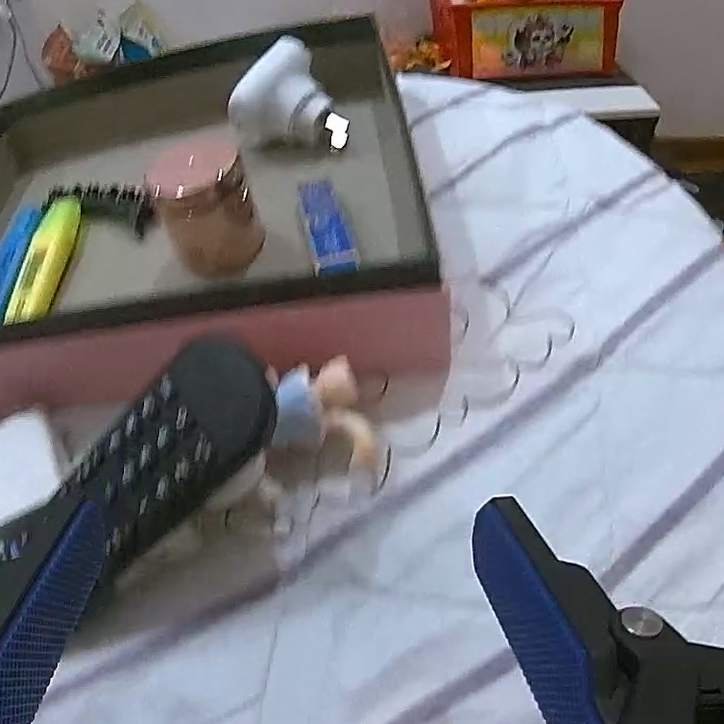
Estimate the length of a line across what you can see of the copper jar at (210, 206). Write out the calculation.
Physical size ≈ 4.2 cm
Edge pixels: (162, 222), (249, 194)
Apparent size = √((249 − 162)² + (222 − 194)²) = 91 px
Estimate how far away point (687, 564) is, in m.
0.158
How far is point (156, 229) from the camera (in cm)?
32.4
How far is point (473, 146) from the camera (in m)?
0.312
